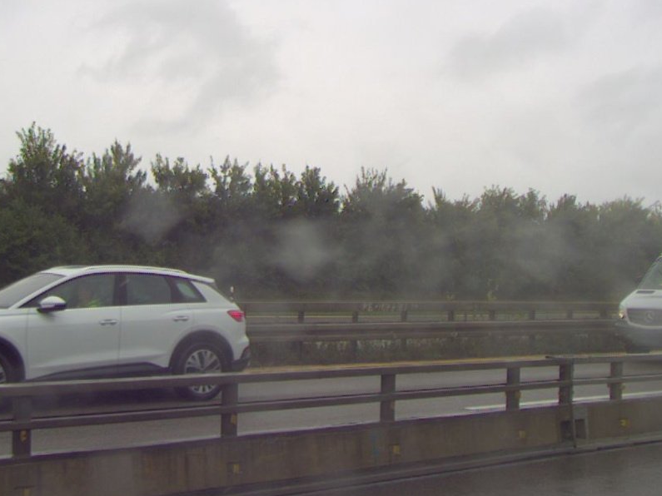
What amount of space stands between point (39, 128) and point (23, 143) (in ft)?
5.12

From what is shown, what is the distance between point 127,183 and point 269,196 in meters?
8.40

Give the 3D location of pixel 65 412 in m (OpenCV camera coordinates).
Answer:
(-2.91, 1.73, 8.61)

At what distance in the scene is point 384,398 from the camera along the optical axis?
640 centimetres

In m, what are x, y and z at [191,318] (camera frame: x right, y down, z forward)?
(-1.72, 0.83, 9.94)

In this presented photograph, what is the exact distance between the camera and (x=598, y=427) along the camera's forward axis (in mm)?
8429

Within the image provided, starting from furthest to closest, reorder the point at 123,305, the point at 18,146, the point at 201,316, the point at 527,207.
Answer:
the point at 527,207 > the point at 18,146 > the point at 201,316 > the point at 123,305

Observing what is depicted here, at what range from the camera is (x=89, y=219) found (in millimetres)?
40315

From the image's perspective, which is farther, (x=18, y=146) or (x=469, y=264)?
(x=469, y=264)

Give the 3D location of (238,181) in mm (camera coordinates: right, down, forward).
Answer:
(-5280, -3669, 46226)

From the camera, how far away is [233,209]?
45.3 meters

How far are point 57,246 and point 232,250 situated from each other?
10.1 m

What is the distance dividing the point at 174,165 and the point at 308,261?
10.1 meters

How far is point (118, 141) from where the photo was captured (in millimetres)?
41888

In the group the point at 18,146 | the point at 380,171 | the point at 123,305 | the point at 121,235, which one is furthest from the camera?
the point at 380,171

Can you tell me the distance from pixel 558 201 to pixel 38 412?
58.3 metres

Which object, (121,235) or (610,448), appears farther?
(121,235)

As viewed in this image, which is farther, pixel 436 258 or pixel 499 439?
pixel 436 258

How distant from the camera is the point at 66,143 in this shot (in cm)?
4084

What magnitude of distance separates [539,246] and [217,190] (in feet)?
81.5

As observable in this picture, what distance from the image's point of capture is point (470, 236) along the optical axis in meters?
56.1

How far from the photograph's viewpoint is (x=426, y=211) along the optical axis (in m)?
53.4

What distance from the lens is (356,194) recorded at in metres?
51.2
